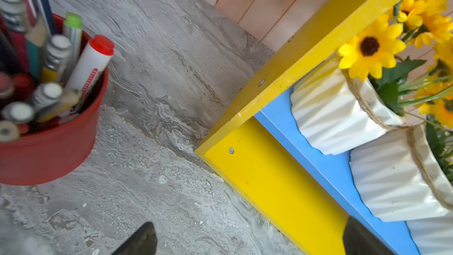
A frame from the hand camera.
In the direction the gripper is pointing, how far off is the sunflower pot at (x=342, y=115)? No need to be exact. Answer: Something like 10 centimetres.
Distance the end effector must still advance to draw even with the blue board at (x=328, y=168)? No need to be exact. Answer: About 11 centimetres along the axis.
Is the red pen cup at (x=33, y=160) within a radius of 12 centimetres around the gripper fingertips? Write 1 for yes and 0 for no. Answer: 0
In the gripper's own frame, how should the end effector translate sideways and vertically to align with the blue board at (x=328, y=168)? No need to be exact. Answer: Move 8 centimetres right and 7 centimetres down.
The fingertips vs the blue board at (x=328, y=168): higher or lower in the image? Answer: The fingertips are lower in the image.
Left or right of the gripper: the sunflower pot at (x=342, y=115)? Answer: For the sunflower pot at (x=342, y=115), it's right.
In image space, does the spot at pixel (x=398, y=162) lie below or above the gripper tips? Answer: The spot at pixel (x=398, y=162) appears above the gripper tips in the photo.
